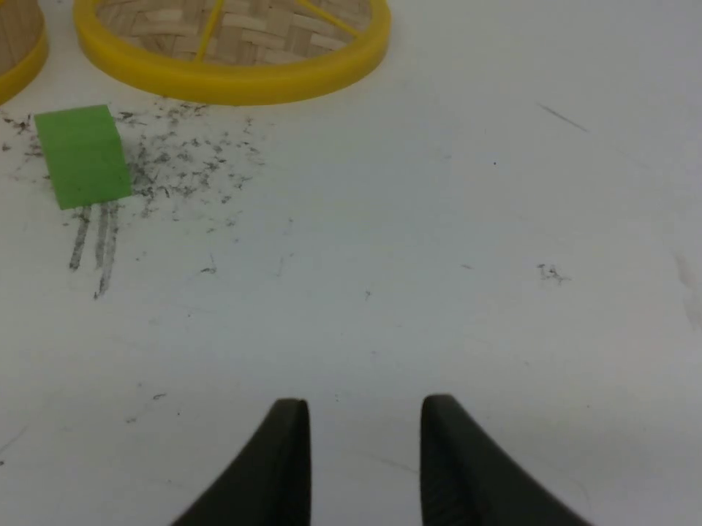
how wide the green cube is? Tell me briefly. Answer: That'd be about 3.4 centimetres.
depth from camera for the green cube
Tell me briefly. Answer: 31.3 centimetres, roughly.
